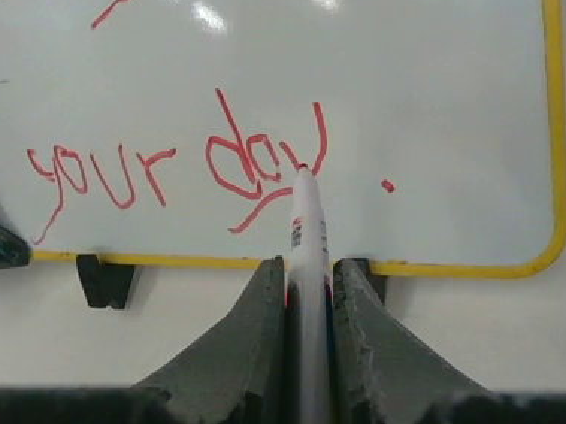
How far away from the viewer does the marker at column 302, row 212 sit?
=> 17.7 cm.
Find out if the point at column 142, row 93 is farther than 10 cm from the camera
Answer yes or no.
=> Yes.
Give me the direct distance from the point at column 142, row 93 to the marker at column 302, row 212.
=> 16.1 cm.
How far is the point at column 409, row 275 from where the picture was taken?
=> 31.4 cm.
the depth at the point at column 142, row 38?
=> 29.7 cm.
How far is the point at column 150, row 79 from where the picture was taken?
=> 30.4 cm.
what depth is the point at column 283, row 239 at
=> 30.9 cm.
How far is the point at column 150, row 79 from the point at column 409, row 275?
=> 15.5 cm.
